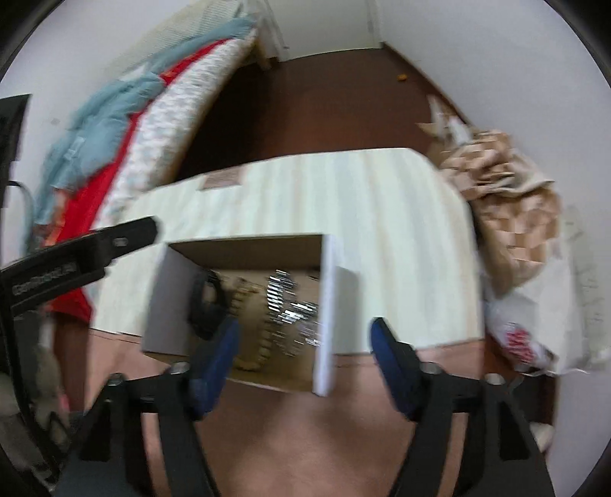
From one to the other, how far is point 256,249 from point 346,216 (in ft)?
0.37

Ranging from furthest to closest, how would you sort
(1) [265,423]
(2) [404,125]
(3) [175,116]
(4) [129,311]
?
(2) [404,125]
(3) [175,116]
(4) [129,311]
(1) [265,423]

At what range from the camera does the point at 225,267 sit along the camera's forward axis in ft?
0.88

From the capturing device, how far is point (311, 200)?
0.940ft

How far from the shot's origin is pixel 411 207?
9.72 inches

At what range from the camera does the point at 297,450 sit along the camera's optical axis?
178mm

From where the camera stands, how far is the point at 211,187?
13.40 inches

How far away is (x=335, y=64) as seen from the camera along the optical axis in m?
1.35

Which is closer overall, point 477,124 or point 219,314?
point 219,314

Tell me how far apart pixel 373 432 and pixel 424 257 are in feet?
0.60

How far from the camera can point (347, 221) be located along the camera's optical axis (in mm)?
264

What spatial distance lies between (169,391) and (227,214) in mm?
277

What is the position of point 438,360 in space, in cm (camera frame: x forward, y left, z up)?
(18.3, -12.8, -9.6)

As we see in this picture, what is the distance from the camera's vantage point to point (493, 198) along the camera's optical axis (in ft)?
1.57

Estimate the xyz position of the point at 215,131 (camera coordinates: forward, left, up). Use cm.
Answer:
(124.2, 55.6, 79.9)

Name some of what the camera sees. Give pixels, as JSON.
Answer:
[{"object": "band", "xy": [206, 302]}, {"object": "chain", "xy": [292, 306]}]

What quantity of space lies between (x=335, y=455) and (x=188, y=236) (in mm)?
332

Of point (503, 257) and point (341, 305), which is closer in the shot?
point (341, 305)
